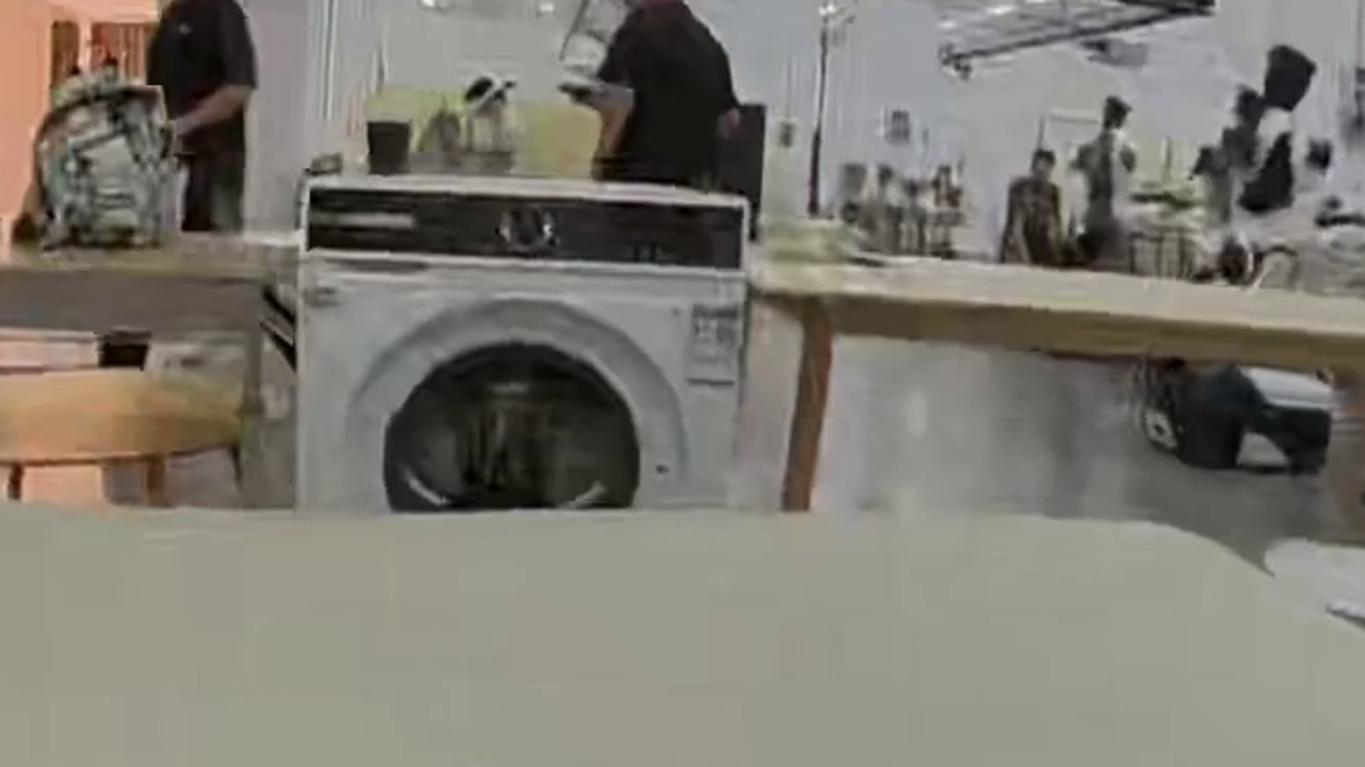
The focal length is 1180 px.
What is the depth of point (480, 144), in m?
6.32
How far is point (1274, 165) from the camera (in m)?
3.58
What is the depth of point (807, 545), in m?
0.99
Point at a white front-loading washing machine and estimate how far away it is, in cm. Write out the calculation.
Location: (501, 346)
Endpoints: (298, 344), (744, 344)
Size in pixels = 744 - 298 = 446 px
True size: about 58.5 cm
Distance from the camera = focal length * true size / size in pixels = 1180 * 58.5 / 446 = 154.8 cm
